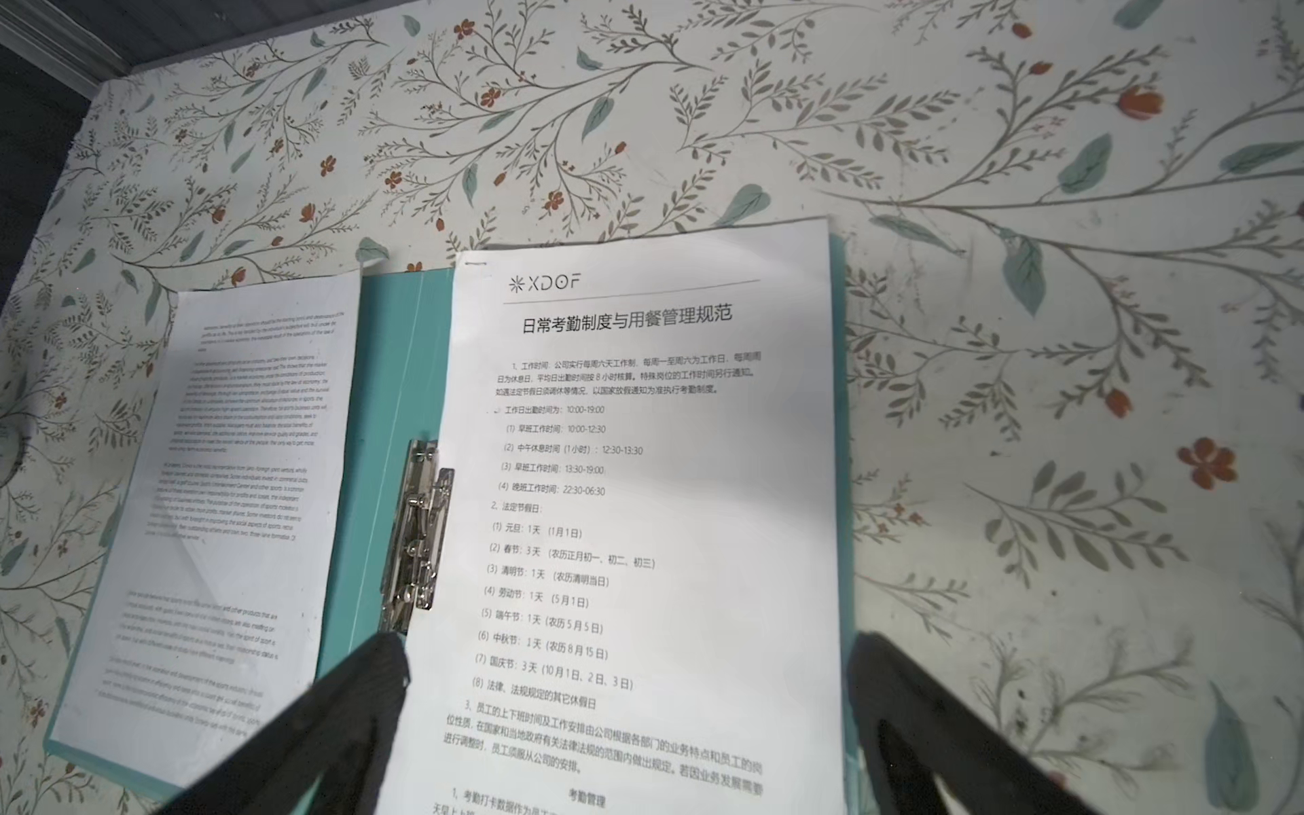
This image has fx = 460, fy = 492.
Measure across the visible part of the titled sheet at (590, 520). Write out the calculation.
True size ≈ 19.4 cm
Edges: (448, 523), (835, 517)
Apparent size = √((835 - 448)² + (523 - 517)²) = 387 px
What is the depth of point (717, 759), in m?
0.187
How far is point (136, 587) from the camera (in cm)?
30.9
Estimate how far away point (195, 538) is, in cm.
30.4
